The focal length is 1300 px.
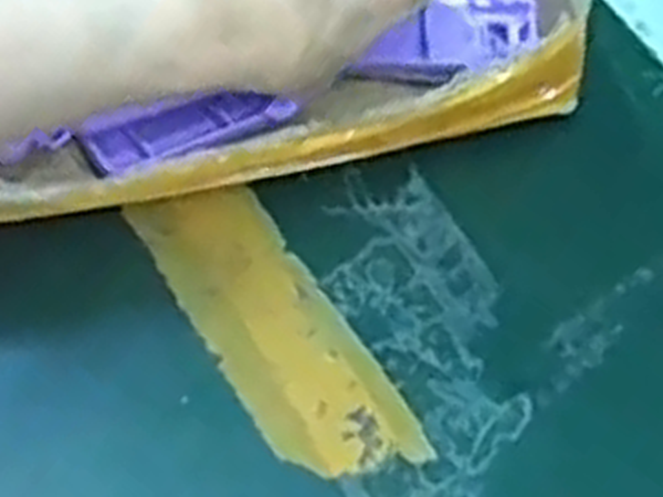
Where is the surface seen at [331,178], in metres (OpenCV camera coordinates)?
(0.000, -0.028, 0.513)

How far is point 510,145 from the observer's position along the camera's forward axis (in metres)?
0.534

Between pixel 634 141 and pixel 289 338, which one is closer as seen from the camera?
pixel 289 338

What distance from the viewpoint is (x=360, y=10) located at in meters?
0.415

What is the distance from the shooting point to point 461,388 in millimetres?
474

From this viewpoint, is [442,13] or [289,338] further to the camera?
[442,13]

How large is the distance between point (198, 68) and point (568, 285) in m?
0.192

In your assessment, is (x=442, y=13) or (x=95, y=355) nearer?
(x=95, y=355)

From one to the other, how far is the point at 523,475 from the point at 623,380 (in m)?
0.057

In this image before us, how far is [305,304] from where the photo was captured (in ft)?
1.590

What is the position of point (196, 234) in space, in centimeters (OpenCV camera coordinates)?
(-5.1, -0.5, 49.0)

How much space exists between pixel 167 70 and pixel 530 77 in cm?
16.8

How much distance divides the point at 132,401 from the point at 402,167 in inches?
5.79

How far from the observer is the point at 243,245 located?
493 mm

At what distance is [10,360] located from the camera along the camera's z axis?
457 millimetres

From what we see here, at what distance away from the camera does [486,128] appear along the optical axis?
0.516 metres

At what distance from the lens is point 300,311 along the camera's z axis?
18.99 inches

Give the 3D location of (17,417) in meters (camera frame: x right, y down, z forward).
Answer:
(-0.108, 0.058, 0.446)

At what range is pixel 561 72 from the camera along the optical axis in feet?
1.647

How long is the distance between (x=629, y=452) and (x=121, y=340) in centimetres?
18.4

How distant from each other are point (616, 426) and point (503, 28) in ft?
0.546
